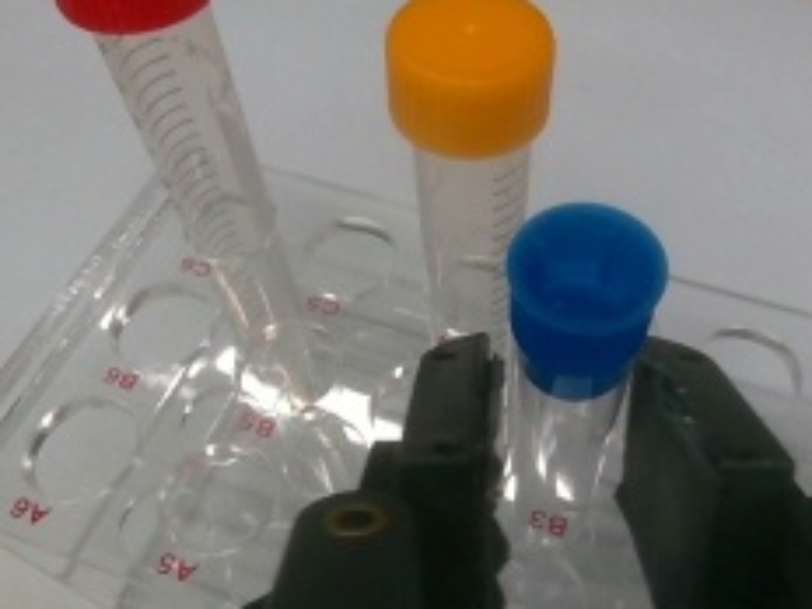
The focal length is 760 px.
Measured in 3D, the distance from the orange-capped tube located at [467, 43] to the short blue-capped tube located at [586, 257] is 3.8 cm.
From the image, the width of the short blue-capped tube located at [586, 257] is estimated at 1.2 cm.
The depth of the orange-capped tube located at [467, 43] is 9.0 cm.
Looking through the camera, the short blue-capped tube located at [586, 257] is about 6.8 cm away.
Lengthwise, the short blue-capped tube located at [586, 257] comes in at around 1.9 cm.
